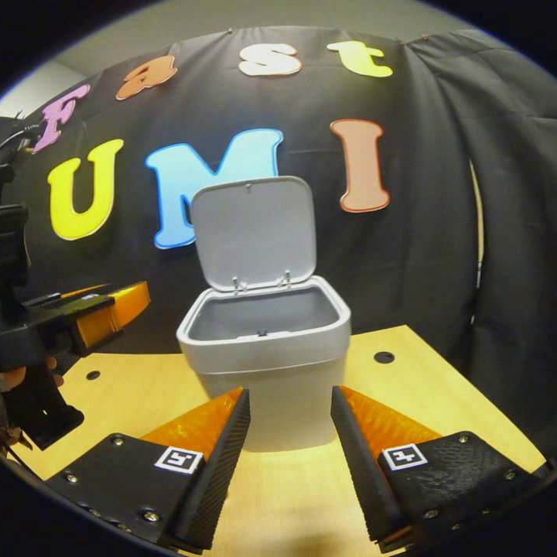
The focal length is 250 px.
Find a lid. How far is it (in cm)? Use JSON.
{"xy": [253, 213], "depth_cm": 35.5}
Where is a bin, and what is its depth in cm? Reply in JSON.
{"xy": [264, 277], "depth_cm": 39.9}
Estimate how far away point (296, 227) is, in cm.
36.9
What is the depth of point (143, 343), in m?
0.617
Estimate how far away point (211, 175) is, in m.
0.491
